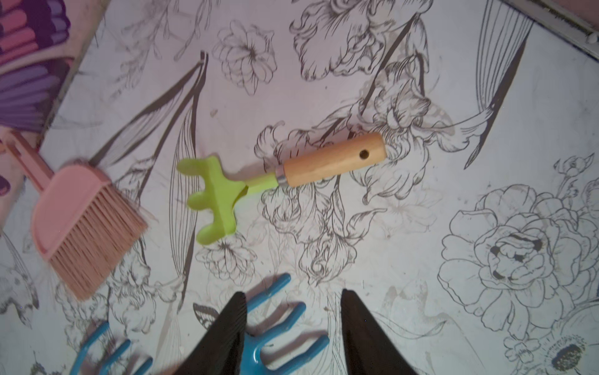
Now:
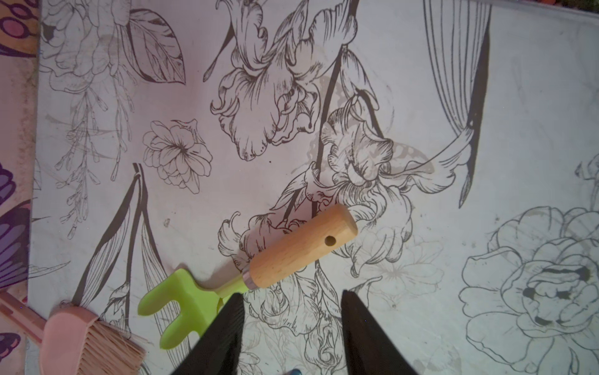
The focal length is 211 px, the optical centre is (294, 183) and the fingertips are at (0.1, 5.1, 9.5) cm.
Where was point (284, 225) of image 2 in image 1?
[320, 144]
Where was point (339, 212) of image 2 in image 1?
[377, 135]
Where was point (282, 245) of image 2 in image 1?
[319, 151]
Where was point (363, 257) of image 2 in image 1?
[377, 189]
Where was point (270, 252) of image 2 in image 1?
[305, 157]
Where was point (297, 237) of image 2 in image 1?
[334, 147]
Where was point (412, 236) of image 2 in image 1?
[421, 182]
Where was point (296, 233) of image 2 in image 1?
[334, 145]
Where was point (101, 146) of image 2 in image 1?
[175, 26]
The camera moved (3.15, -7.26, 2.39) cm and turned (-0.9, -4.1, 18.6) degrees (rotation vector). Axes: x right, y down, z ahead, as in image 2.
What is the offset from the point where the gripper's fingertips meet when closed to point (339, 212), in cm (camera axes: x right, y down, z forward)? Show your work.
Same point in image 1: (377, 135)
Lens distortion: small
Corrected for the turn = (377, 135) rotated by (0.9, 4.1, -18.6) degrees = (374, 103)
Shift in y = 103 - 212 = -109 px
Pixels from centre = 103 - 183 = -80 px
Depth = (focal length · move down - pixels from centre · move ahead) / shift = (211 · (-7.26) - (-80) · 2.39) / (-109) = (-1531.86 - (-191.2)) / (-109) = -1340.66 / (-109) = 12.3 cm
Right of the camera ≈ 2.7 cm
Down from the camera ≈ 1.5 cm
Offset = (right, down, depth) - fingertips = (2.7, 1.5, 12.3) - (0.1, 5.1, 9.5) = (2.6, -3.6, 2.8) cm
Between the fingers? no
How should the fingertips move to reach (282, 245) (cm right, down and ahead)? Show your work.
Same point in image 1: (319, 151)
Lens distortion: small
Corrected for the turn = (319, 151) rotated by (0.9, 4.1, -18.6) degrees = (322, 139)
Shift in y = 139 - 245 = -106 px
Pixels from centre = 139 - 183 = -44 px
Depth = (focal length · move down - pixels from centre · move ahead) / shift = (211 · (-7.26) - (-44) · 2.39) / (-106) = (-1531.86 - (-105.16)) / (-106) = -1426.7 / (-106) = 13.5 cm
Right of the camera ≈ -0.7 cm
Down from the camera ≈ 3.6 cm
Offset = (right, down, depth) - fingertips = (-0.7, 3.6, 13.5) - (0.1, 5.1, 9.5) = (-0.8, -1.5, 4.0) cm
Between the fingers? no
